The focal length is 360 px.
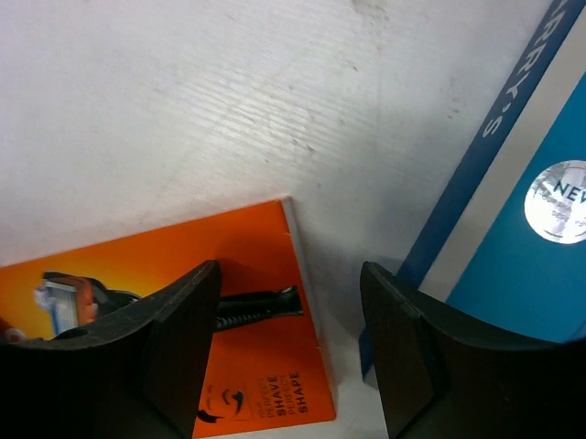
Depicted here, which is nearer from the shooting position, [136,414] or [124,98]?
[136,414]

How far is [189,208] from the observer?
0.177 m

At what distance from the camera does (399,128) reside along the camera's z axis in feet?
0.519

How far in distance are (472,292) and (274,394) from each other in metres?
0.095

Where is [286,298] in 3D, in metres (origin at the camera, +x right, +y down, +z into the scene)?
(-0.002, 0.033, 0.149)

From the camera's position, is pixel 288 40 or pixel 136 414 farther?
pixel 288 40

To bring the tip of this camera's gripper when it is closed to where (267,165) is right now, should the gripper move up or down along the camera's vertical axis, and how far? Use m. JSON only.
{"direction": "up", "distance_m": 0.044}

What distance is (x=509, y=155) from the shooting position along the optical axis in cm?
11.7

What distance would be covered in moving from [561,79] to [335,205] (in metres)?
0.093

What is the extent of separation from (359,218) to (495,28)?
97 mm

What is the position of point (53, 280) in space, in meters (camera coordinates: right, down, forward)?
(-0.109, 0.029, 0.164)

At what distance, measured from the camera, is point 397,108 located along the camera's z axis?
15.7 cm

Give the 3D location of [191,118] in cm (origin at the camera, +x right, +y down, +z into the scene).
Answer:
(-4.7, -4.7, 17.0)

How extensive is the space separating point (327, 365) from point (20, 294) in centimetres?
14.7

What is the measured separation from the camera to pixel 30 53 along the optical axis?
176 millimetres

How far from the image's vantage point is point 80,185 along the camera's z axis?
0.183 m

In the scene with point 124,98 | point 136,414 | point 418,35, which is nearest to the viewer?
point 136,414

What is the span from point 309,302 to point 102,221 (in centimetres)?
11.5

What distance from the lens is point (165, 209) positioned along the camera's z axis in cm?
17.9

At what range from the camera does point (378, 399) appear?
0.179 m

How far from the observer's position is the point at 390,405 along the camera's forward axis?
104 mm

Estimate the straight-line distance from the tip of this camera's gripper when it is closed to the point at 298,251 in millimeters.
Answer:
13

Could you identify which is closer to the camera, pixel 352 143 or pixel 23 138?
pixel 352 143

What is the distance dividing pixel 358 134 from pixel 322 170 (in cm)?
2.2

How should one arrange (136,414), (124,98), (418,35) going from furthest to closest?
(124,98) > (418,35) > (136,414)

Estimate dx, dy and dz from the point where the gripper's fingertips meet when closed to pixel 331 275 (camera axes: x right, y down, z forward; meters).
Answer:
(0.022, 0.009, 0.023)

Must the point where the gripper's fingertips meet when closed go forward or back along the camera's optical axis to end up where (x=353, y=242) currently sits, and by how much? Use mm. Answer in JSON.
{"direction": "forward", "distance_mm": 19}
